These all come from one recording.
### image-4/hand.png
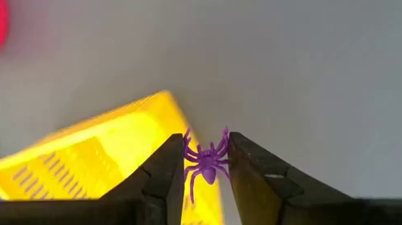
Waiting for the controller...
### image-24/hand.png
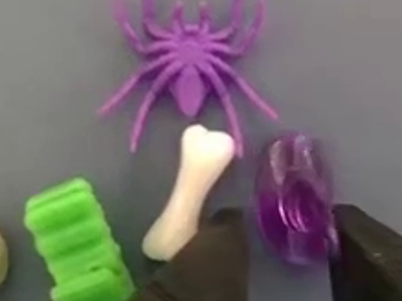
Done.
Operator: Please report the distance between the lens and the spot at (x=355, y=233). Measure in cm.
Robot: 9.1
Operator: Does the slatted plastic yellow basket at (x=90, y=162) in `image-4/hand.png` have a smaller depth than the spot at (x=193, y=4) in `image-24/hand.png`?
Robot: no
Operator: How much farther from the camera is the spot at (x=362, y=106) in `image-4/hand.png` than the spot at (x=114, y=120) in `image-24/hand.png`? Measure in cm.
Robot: 6.2
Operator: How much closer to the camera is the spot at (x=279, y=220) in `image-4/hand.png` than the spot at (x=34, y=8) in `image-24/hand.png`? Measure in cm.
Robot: 3.7
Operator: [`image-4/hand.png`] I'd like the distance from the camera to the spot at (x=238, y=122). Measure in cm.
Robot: 18.8
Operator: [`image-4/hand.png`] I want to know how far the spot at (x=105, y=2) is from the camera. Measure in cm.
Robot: 16.5
